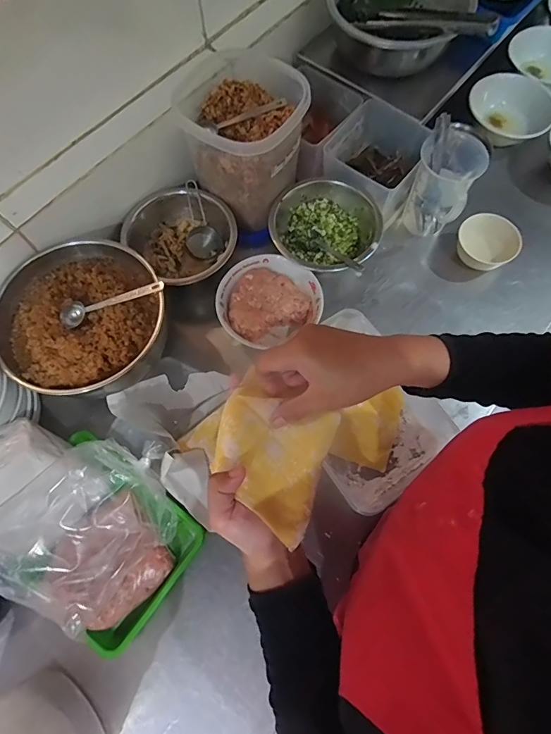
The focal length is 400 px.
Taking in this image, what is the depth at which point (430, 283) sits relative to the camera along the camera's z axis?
63.2cm

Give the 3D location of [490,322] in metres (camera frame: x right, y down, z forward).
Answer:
(0.331, -0.068, 0.611)

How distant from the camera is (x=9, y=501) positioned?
434 mm

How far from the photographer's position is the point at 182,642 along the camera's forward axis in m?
0.48

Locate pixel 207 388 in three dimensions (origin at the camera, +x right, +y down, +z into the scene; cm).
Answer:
(-9.5, 3.0, 55.7)

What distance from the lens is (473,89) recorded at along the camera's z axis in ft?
2.28

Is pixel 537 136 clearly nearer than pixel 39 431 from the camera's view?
No

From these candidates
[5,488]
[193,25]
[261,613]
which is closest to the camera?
[261,613]

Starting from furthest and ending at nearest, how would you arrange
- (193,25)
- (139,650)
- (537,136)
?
(537,136) > (193,25) > (139,650)

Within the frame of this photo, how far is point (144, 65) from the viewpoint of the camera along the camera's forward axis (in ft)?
1.90

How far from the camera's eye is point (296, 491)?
1.135 ft

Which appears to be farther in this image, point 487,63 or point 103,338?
point 487,63

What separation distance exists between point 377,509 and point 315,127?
63.4 cm

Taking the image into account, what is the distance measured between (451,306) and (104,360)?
508mm

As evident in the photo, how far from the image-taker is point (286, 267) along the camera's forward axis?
23.36 inches

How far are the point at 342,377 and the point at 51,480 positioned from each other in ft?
1.16

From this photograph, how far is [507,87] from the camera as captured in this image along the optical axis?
69.8 centimetres

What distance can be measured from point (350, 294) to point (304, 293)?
0.269ft

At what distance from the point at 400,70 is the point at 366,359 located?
0.58 m

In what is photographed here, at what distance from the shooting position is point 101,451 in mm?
466

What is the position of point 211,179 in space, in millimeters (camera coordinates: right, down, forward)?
(-96, -281, 595)

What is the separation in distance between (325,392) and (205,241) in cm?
41.8

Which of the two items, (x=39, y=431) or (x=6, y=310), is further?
(x=6, y=310)
